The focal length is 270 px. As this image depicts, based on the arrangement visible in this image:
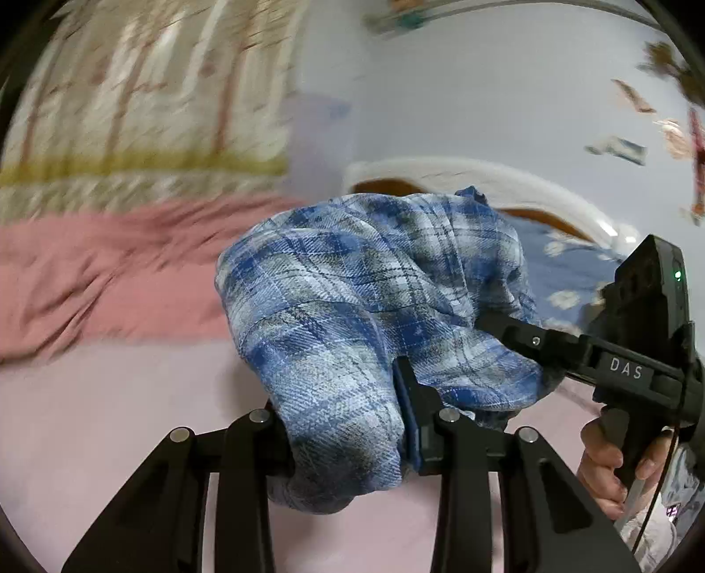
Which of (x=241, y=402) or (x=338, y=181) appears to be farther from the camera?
(x=338, y=181)

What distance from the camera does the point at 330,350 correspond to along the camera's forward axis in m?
0.087

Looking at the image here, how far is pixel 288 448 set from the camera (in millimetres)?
70

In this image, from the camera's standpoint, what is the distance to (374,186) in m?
1.336

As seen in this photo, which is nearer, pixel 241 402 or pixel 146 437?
pixel 146 437

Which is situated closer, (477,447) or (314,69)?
(477,447)

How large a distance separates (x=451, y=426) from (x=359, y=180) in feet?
4.842

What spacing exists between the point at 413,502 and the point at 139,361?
487 millimetres

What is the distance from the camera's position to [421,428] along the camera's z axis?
0.074m

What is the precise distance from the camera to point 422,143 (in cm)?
116.2

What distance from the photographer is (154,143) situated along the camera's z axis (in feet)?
2.287

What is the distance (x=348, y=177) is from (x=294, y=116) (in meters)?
0.473

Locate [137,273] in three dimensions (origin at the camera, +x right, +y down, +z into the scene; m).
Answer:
(-0.470, -0.033, 0.459)

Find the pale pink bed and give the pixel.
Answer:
(109,419)

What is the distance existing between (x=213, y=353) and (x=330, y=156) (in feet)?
4.161

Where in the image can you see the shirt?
(352, 308)

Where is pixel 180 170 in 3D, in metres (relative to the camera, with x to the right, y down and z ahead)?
(-0.652, -0.445, 0.816)

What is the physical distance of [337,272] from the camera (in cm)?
12.4

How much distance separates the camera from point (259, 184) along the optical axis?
3.498 ft
